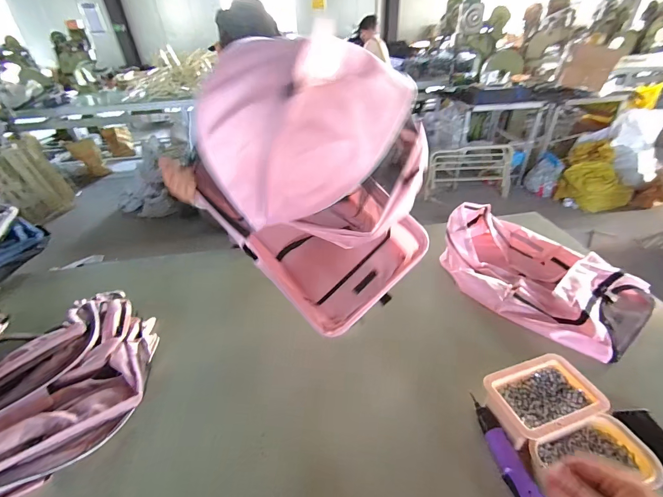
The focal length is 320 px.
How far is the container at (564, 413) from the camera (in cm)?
67.1
